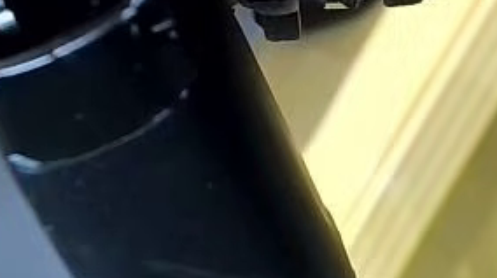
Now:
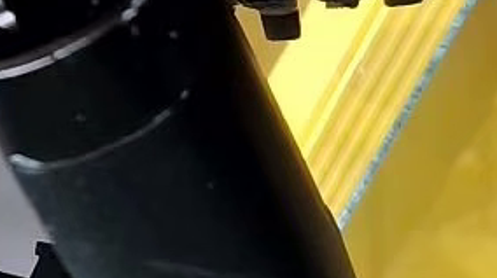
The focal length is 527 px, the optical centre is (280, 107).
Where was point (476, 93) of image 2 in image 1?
[481, 191]
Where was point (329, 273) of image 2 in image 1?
on the gripper
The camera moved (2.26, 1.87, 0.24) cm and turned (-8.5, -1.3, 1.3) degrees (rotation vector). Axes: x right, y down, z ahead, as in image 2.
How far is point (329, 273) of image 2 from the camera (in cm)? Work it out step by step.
Same point in image 1: it moves with the camera, so can't triangulate
Depth by eye ≈ 7.7 cm
